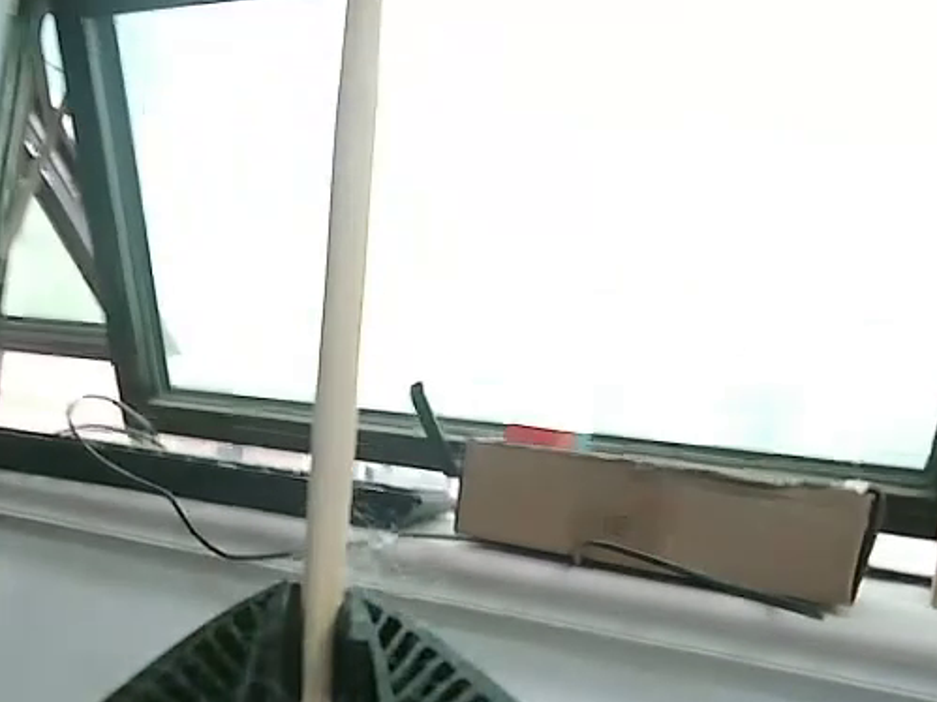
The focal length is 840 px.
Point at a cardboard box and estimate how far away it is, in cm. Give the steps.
Location: (776, 537)
Edges: (461, 498), (871, 548)
Size in the image = √((871 − 461)² + (548 − 498)²) = 413 px
Physical size ≈ 17.3 cm
Distance = focal length × physical size / size in the image = 840 × 17.3 / 413 = 35.2 cm
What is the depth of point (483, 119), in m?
0.71
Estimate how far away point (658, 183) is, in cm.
68.2
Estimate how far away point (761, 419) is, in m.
0.72
